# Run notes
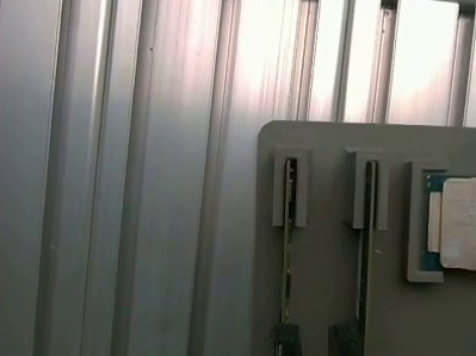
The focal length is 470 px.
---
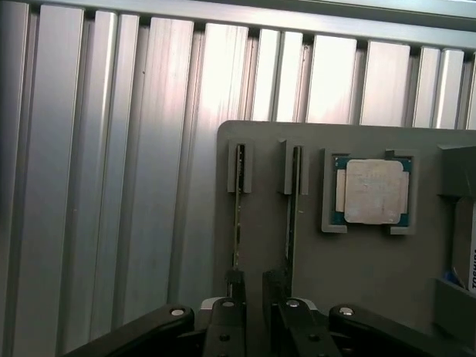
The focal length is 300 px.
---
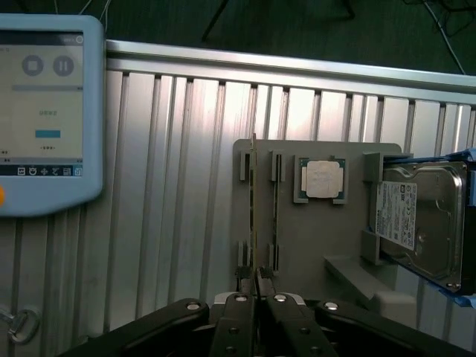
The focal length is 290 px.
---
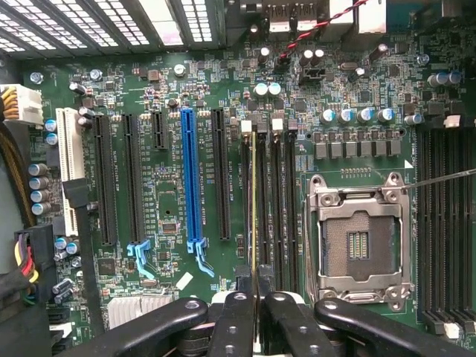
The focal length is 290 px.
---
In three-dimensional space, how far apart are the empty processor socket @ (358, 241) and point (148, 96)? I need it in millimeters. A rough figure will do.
182 mm
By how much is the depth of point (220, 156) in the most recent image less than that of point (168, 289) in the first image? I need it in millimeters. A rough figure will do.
41 mm
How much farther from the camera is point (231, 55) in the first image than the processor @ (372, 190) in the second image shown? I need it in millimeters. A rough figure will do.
40 mm
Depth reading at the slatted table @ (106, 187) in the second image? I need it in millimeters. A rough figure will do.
221 mm
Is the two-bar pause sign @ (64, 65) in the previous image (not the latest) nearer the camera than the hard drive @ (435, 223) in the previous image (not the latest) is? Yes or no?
no
